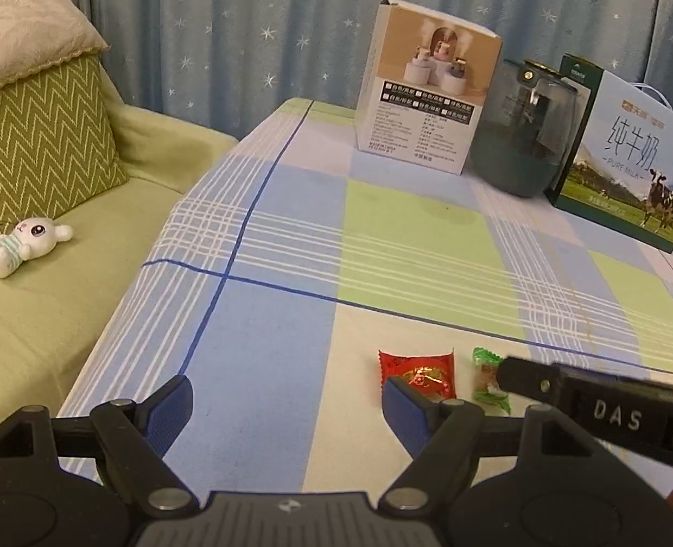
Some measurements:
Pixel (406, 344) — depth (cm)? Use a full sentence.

Pixel (406, 344) is at a depth of 25.6 cm.

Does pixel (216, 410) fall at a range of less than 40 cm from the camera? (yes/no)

yes

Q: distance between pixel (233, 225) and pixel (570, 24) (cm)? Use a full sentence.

Between pixel (233, 225) and pixel (570, 24), the distance is 74.2 cm.

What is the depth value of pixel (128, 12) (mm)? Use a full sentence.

The camera sees pixel (128, 12) at a depth of 866 mm.

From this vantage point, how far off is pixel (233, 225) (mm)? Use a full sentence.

Measured from the camera, pixel (233, 225) is 310 mm away.

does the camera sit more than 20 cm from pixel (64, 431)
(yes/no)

no

